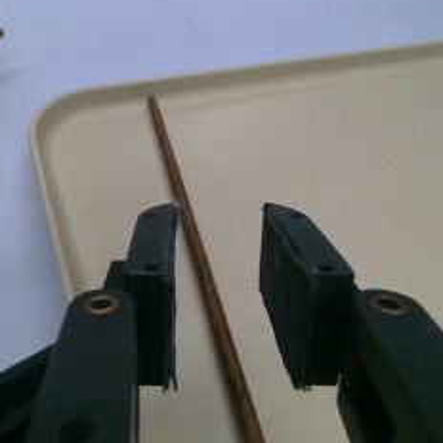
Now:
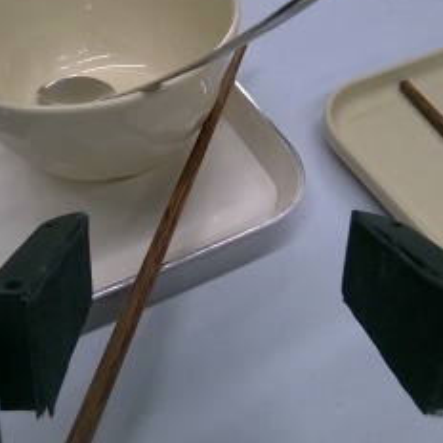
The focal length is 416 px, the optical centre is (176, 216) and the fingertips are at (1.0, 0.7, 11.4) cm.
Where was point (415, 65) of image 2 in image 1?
[167, 84]
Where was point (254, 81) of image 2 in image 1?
[7, 80]
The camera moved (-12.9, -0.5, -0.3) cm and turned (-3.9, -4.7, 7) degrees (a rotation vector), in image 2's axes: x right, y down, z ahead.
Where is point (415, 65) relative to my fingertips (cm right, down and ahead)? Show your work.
In image 1: (167, 84)
Lens distortion: small
Without the rotation = (167, 84) rotated by (3.9, 4.7, -7) degrees = (183, 52)
Shift in x = 183 - 415 = -232 px
Pixels from centre = 183 - 176 = 7 px
Depth = (focal length * move right - pixels from centre * move ahead) / shift = (416 * (-12.9) - 7 * (-0.3)) / (-232) = (-5366.4 - (-2.1)) / (-232) = -5364.3 / (-232) = 23.1 cm
Right of the camera = (x - centre x) * depth / focal length = (415 - 176) * 23.1 / 416 = 13.3 cm
Down from the camera = (y - centre y) * depth / focal length = (65 - 216) * 23.1 / 416 = -8.4 cm
Offset = (right, down, depth) - fingertips = (13.3, -8.4, 23.1) - (1.0, 0.7, 11.4) = (12.3, -9.1, 11.7) cm
Between the fingers? no
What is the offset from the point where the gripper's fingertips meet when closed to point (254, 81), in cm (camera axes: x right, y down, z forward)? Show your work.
In image 1: (7, 80)
Lens distortion: small
Without the rotation = (7, 80) rotated by (3.9, 4.7, -7) degrees = (25, 72)
Shift in x = 25 - 254 = -229 px
Pixels from centre = 25 - 176 = -151 px
Depth = (focal length * move right - pixels from centre * move ahead) / shift = (416 * (-12.9) - (-151) * (-0.3)) / (-229) = (-5366.4 - 45.3) / (-229) = -5411.7 / (-229) = 23.6 cm
Right of the camera = (x - centre x) * depth / focal length = (254 - 176) * 23.6 / 416 = 4.4 cm
Down from the camera = (y - centre y) * depth / focal length = (81 - 216) * 23.6 / 416 = -7.7 cm
Offset = (right, down, depth) - fingertips = (4.4, -7.7, 23.6) - (1.0, 0.7, 11.4) = (3.4, -8.4, 12.2) cm
Between the fingers? no
